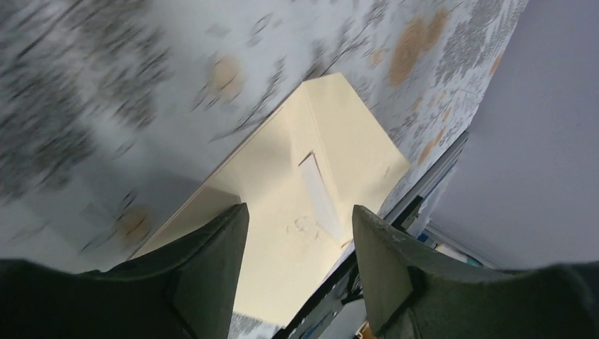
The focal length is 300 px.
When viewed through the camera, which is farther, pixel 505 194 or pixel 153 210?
pixel 505 194

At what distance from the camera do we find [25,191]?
3.07 inches

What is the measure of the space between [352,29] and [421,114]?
0.185 metres

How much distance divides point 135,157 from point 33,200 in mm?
27

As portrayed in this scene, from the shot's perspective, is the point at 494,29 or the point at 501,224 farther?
the point at 501,224

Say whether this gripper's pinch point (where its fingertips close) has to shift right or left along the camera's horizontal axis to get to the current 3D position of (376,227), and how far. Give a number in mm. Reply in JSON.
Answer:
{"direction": "right", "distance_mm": 29}

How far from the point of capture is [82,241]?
0.096 meters

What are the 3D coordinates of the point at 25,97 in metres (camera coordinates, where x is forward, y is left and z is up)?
(0.069, 0.063, 0.017)

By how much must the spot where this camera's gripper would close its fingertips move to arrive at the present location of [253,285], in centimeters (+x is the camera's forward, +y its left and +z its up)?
(5.6, 3.0, -5.8)

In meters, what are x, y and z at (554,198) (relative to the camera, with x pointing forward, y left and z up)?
(0.579, -0.489, -0.049)

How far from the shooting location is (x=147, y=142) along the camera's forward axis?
97 mm

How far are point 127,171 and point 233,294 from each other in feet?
0.205

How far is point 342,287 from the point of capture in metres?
0.411

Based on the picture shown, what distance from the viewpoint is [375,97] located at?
206 mm

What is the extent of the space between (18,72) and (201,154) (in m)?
0.058

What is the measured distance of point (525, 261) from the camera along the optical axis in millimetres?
695

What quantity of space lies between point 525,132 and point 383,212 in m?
0.370

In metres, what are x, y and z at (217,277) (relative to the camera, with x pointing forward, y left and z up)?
(0.100, 0.027, -0.035)

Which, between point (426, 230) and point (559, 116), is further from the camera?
point (426, 230)

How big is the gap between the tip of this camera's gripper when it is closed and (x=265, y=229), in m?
0.039

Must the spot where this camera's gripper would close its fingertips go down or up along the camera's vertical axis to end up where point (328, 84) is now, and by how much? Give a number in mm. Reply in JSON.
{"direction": "up", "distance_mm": 64}

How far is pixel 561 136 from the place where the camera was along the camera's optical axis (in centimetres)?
52.0

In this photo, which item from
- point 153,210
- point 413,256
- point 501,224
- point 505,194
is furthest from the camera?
point 501,224

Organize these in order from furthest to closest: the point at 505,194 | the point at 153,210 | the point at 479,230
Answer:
1. the point at 479,230
2. the point at 505,194
3. the point at 153,210

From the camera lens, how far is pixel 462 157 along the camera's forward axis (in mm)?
663

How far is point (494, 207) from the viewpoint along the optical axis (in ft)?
2.209

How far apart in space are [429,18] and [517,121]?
0.461 metres
